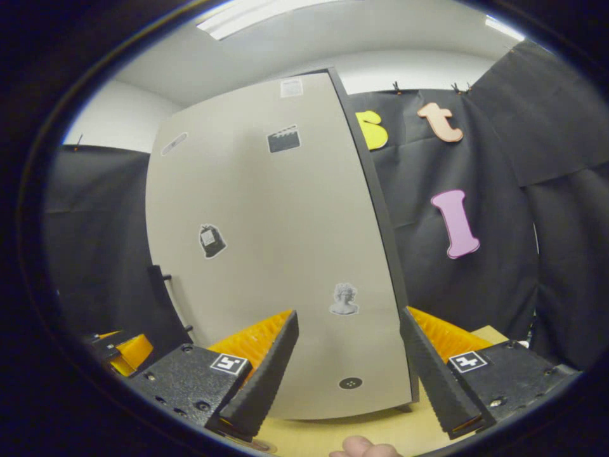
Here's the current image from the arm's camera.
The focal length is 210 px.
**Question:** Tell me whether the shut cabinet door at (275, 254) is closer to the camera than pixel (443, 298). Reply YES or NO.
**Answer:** YES

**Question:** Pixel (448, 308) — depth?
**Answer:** approximately 0.505 metres

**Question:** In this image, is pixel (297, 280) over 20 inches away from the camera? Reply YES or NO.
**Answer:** NO

